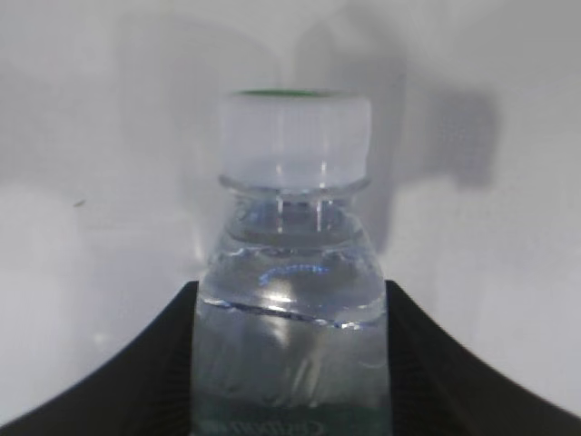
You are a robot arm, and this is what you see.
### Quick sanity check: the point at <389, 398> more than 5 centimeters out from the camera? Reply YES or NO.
YES.

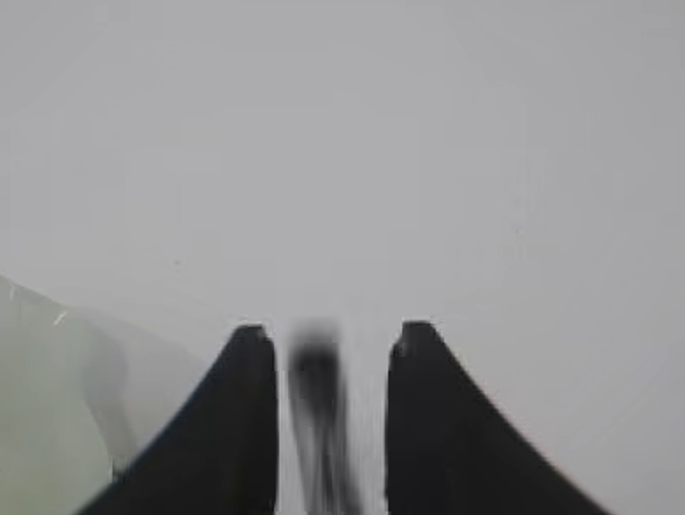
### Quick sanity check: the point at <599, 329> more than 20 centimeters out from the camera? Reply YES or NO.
YES.

